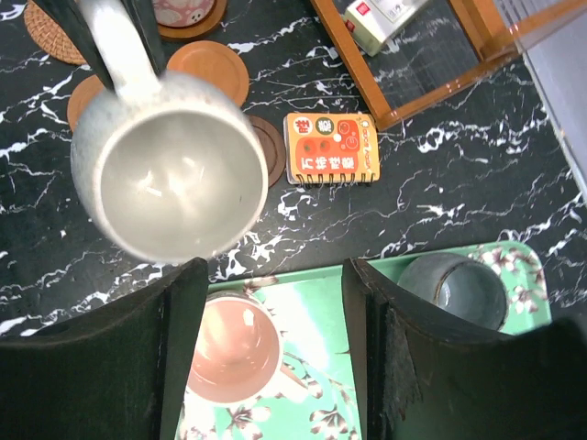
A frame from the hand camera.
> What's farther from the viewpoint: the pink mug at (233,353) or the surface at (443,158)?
surface at (443,158)
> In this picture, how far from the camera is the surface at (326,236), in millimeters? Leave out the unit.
410
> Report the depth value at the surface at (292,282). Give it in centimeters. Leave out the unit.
39.4
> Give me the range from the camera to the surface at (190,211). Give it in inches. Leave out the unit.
8.0
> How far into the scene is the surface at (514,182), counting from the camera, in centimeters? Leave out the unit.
46.3
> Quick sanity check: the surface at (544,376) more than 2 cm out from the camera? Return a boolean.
True
